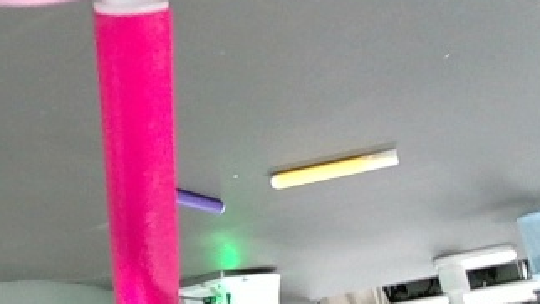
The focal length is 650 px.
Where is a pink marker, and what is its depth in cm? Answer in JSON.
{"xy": [131, 17], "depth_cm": 12.0}
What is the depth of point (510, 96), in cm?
53.8
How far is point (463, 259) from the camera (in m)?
1.262
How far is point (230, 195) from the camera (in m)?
0.714
